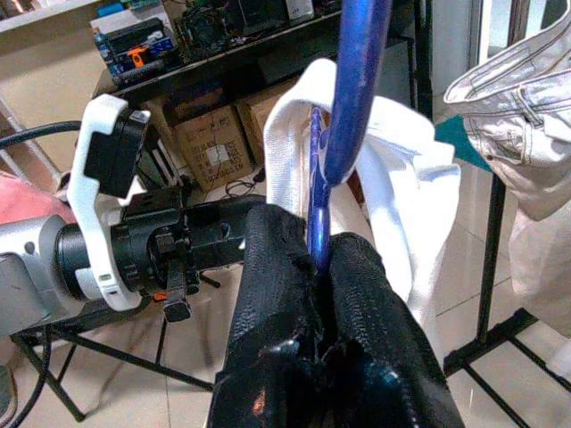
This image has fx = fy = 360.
**Question:** Give the depth of the blue stem seen at <357, 88> relative to the camera.
**Answer:** 0.057 m.

**Question:** Camera distance of pixel <558, 119>?
**Answer:** 0.328 m.

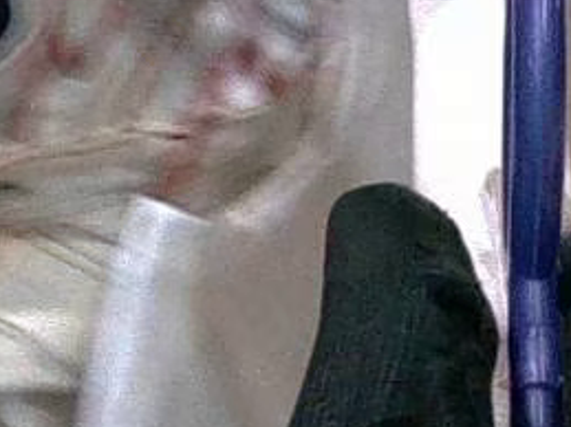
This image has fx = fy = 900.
**Question:** Give the depth of pixel <65, 69> relative to the camera.
**Answer:** 0.534 m.

**Question:** Camera distance of pixel <217, 9>?
**Answer:** 0.475 m.

